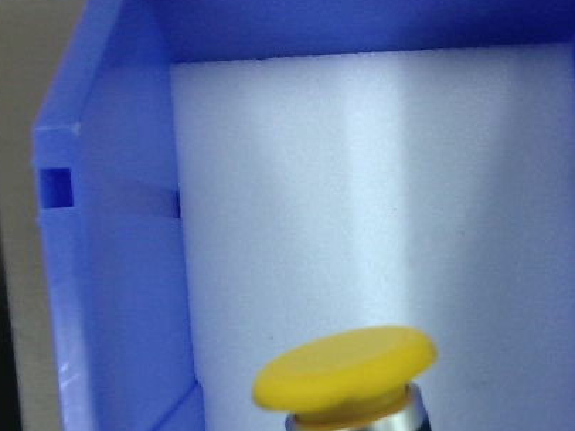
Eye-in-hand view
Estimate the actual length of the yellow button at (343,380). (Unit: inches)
~1.7 in

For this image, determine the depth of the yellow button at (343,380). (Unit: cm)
~14.2 cm

